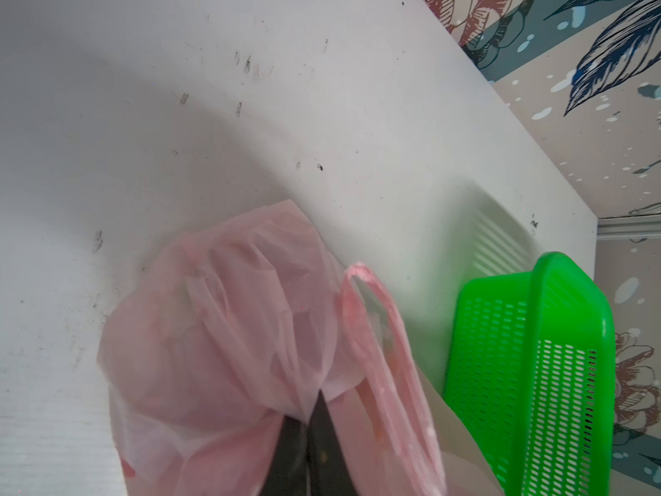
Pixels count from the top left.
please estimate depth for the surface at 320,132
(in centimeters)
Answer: 26.0 centimetres
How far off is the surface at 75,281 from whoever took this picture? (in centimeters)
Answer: 15.2 centimetres
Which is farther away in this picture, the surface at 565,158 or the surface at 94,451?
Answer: The surface at 565,158
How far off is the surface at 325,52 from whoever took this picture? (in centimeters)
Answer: 26.5 centimetres
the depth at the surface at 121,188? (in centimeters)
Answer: 16.6 centimetres
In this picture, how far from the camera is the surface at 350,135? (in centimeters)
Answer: 28.2 centimetres
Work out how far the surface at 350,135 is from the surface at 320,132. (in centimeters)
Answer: 3.6 centimetres
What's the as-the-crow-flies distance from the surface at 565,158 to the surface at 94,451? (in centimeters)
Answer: 80.3 centimetres
